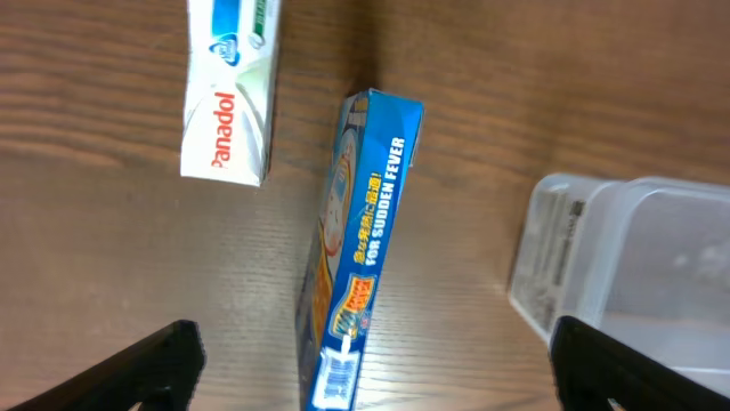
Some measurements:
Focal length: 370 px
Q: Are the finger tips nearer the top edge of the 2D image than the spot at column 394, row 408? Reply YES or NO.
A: YES.
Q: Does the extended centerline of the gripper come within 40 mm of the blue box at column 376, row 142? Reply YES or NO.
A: YES
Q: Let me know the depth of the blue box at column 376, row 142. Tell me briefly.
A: About 157 mm from the camera.
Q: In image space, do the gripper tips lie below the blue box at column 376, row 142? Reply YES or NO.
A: YES.
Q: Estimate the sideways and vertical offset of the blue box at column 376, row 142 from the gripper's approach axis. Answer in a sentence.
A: You'd move 4 mm right and 27 mm up.
